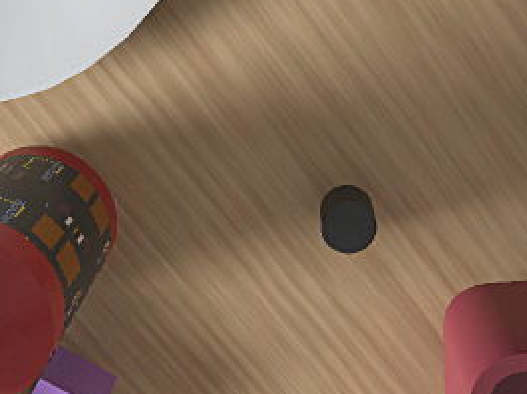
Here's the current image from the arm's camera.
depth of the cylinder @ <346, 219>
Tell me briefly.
Estimated at 36.2 cm.
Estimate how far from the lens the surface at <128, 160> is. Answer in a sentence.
Its depth is about 38.5 cm.
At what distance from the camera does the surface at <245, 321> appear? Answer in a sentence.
Its depth is about 40.6 cm.
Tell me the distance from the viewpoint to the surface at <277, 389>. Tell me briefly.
Estimated at 41.7 cm.
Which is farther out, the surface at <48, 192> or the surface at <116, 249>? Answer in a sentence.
That would be the surface at <116, 249>.
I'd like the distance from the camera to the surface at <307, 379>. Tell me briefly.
Estimated at 41.4 cm.
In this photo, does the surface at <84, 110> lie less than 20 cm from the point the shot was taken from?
nope
